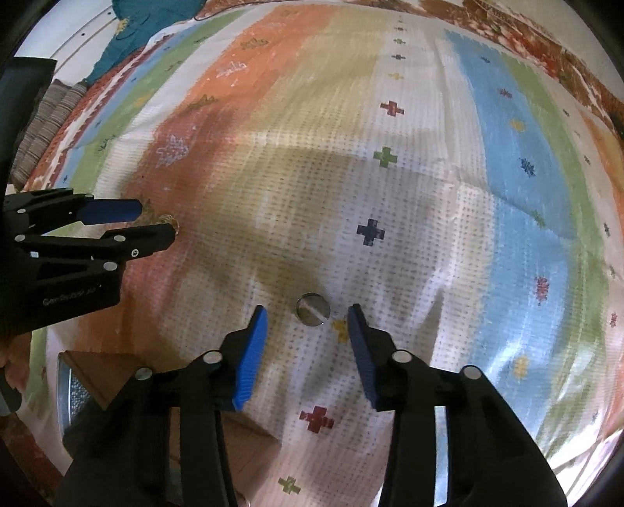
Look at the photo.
Comparing the spot at pixel (361, 224) and the spot at pixel (171, 78), the smaller distance from the camera belongs to the spot at pixel (361, 224).
The direct distance between the spot at pixel (500, 275) and the spot at pixel (486, 226) works out to 35mm.
The image puts the spot at pixel (430, 168) at a depth of 145mm.
The depth at the spot at pixel (500, 275) is 122mm.
The spot at pixel (450, 332) lies at roughly 119mm from the camera.
Along the camera's viewing axis, the spot at pixel (486, 226) is 131mm out.
